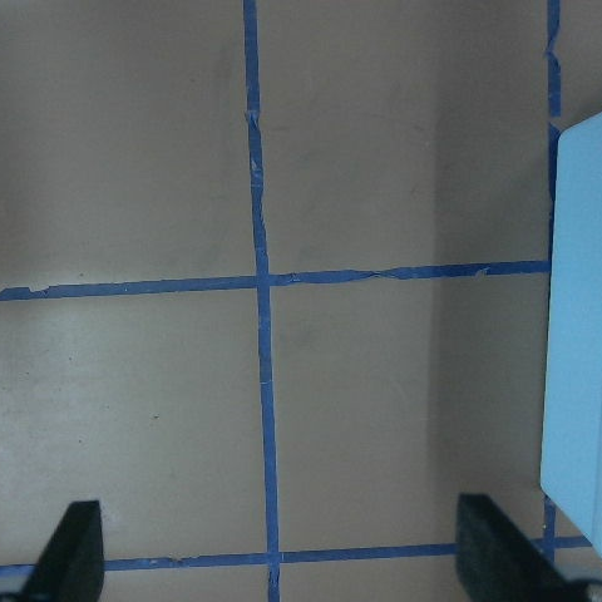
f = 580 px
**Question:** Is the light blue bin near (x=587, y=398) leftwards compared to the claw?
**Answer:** no

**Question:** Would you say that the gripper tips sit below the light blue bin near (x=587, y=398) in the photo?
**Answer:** yes

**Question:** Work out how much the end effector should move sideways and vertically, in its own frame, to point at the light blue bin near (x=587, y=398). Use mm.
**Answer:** 240 millimeters right; 39 millimeters down

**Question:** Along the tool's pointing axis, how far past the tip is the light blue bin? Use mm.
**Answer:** about 251 millimeters

